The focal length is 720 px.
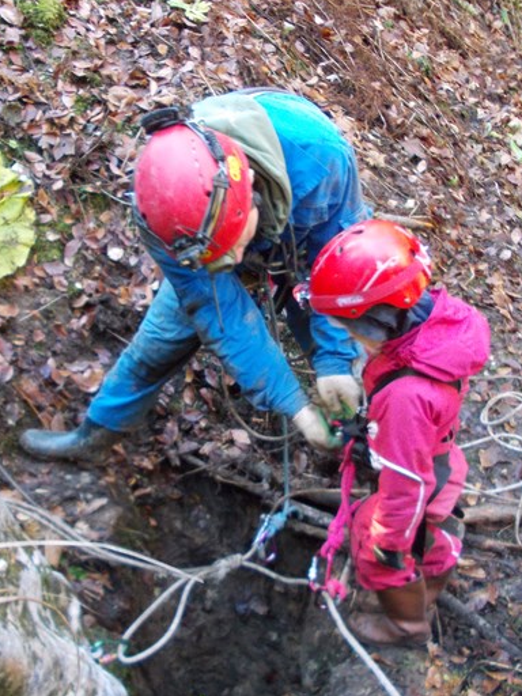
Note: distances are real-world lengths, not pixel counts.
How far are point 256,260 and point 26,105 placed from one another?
2218mm

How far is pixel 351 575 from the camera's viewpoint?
3.72 metres

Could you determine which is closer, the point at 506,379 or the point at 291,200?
the point at 291,200

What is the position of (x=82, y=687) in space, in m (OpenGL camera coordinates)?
(-0.64, -1.21, -2.51)

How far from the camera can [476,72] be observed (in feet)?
24.4

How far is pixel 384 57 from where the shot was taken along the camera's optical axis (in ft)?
21.6

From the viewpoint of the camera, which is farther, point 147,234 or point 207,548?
point 207,548

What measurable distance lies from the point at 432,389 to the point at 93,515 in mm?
2009

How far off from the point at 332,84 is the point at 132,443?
3.67 metres

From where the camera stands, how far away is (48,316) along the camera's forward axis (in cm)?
403

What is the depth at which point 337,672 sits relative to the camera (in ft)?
11.3

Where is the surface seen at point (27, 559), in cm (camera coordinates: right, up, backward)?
(-89, -81, -271)

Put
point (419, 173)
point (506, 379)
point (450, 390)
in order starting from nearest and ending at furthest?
point (450, 390)
point (506, 379)
point (419, 173)

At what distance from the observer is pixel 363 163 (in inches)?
222

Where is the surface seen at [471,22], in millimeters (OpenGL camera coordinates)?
(2313, 3585, -8031)

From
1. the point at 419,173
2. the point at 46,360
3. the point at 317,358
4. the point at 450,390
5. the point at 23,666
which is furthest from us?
the point at 419,173

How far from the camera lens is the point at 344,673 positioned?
3.43m

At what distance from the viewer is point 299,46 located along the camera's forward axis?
619cm

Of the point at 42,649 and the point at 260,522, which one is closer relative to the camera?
the point at 42,649

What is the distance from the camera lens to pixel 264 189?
2.82 meters

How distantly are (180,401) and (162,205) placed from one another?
6.49 feet

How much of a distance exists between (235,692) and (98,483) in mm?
1522

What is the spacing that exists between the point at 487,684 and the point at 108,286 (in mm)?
2910
